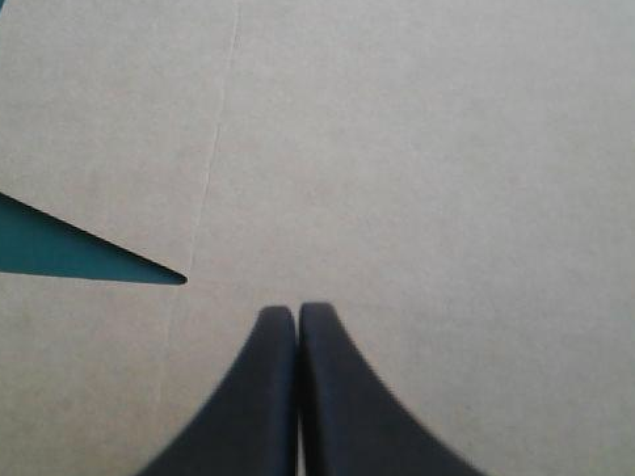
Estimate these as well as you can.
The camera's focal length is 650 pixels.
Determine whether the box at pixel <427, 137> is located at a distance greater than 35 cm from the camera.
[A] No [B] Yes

[A] No

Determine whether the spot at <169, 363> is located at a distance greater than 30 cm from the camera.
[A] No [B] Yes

[A] No

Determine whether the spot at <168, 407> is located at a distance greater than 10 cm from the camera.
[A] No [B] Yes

[B] Yes

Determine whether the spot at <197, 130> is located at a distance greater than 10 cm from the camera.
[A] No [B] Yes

[B] Yes

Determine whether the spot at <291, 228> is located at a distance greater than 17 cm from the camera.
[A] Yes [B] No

[A] Yes

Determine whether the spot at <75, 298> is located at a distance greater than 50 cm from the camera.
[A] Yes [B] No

[B] No

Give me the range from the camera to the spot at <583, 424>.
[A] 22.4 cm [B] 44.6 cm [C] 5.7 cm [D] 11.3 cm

[A] 22.4 cm

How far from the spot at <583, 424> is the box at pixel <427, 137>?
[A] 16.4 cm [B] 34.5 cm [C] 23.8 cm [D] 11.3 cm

[D] 11.3 cm

